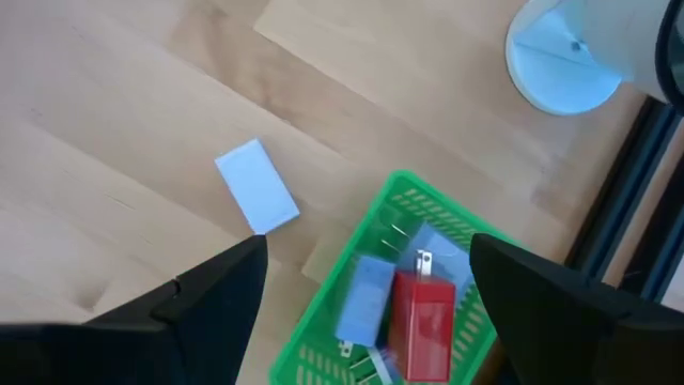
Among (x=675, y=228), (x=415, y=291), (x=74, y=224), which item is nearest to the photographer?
(x=415, y=291)

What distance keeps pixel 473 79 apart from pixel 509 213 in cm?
11.4

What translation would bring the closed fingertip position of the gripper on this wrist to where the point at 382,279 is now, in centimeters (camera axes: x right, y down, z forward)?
(1.6, 3.8, 11.3)

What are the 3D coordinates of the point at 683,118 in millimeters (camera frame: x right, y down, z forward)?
(299, -64, 301)

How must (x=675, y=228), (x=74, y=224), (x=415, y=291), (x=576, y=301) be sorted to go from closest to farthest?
(x=576, y=301) → (x=415, y=291) → (x=74, y=224) → (x=675, y=228)

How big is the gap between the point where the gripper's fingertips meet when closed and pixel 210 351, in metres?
0.055

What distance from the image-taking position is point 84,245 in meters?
0.245

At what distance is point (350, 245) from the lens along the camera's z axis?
0.689 feet

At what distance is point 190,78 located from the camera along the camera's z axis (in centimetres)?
25.6

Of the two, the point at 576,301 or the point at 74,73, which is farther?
the point at 74,73

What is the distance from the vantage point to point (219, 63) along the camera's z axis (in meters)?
0.259

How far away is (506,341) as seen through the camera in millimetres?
89

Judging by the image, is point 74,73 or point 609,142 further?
point 609,142

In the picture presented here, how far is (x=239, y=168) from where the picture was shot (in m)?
0.244

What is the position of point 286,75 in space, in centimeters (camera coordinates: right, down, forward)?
(-4.1, -8.9, 26.5)

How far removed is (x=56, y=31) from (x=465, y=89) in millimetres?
308

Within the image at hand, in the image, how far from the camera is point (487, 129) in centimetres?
28.5

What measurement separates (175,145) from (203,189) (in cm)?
3.8

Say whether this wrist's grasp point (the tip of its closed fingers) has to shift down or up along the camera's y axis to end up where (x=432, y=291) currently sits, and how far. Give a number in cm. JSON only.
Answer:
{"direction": "down", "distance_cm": 3.9}

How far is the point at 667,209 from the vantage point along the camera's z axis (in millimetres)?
291

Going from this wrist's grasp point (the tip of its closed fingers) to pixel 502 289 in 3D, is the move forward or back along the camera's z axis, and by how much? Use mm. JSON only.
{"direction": "back", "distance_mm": 20}

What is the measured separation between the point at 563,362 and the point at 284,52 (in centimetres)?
25.6

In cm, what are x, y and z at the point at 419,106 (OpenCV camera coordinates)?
(6.3, -6.8, 27.8)

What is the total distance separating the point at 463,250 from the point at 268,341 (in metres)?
0.159

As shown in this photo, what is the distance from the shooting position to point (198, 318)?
0.066 meters

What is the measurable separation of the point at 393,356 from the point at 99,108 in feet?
0.869
